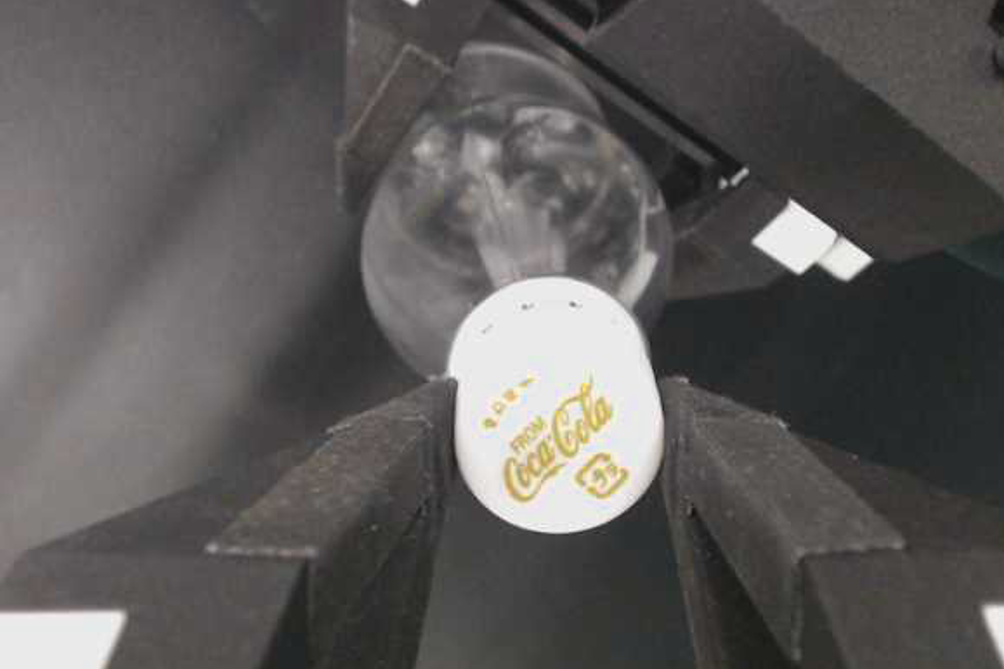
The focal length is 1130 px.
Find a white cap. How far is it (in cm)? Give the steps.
Pixel: (557, 427)
Opposite edges: (546, 278), (567, 532)
Size in the image = sqrt((567 - 546)**2 + (532 - 278)**2) = 255 px
Real size ~ 3.9 cm
Distance = focal length * real size / size in the image = 1130 * 3.9 / 255 = 17.3 cm
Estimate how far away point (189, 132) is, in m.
0.330
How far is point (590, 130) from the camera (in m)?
0.225
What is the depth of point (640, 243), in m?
0.226
